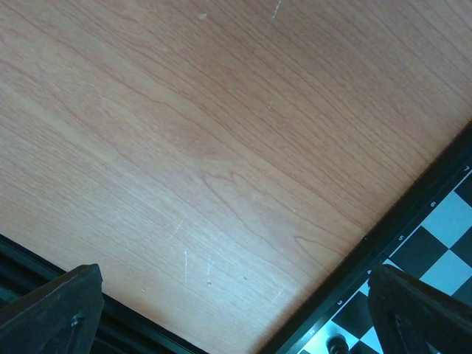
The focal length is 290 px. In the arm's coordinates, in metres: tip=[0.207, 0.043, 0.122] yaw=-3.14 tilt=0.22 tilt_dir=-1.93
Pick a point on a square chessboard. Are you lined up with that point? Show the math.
Square chessboard: pixel (435, 250)
Spot straight below the gripper: (222, 192)
Error right in the image ≈ 0.154 m
Error up in the image ≈ -0.043 m
Image right, in the arm's axes = (cos(yaw), sin(yaw)) = (cos(-3.14), sin(-3.14)) = (-1.000, -0.002)
Image up, in the arm's axes = (-sin(yaw), cos(yaw)) = (0.002, -1.000)
Move = error right · image right + error up · image up = 0.154 · (-1.000, -0.002) + (-0.043) · (0.002, -1.000) = (-0.154, 0.043) m
New position = tip + move = (0.207, 0.043) + (-0.154, 0.043) = (0.053, 0.086) m
Distance to move = √((-0.154)² + 0.043²) = 0.160 m
Lined up (within 0.02 m)? 0.160 ≥ 0.02, so no
